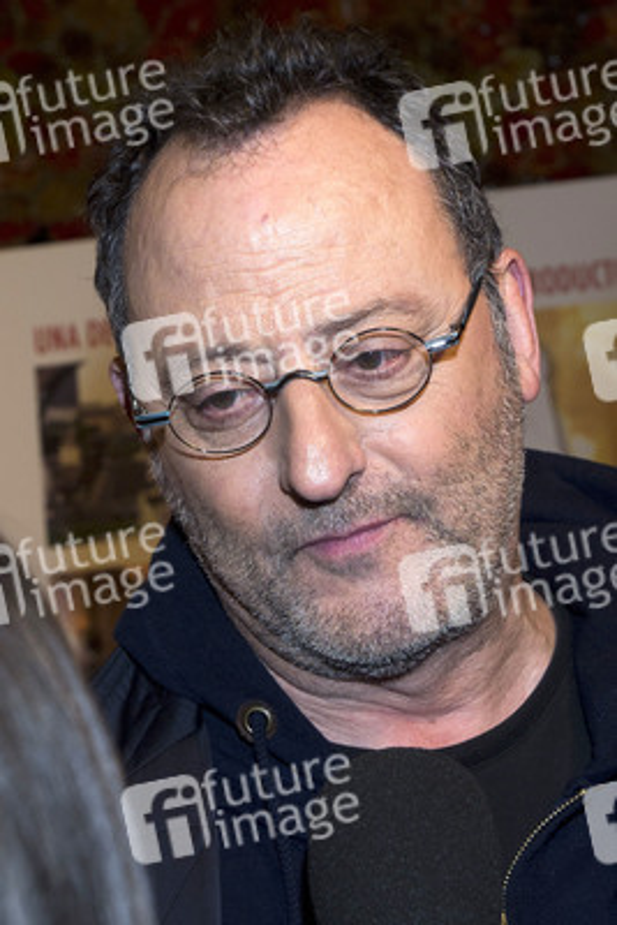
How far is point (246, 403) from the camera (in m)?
0.677
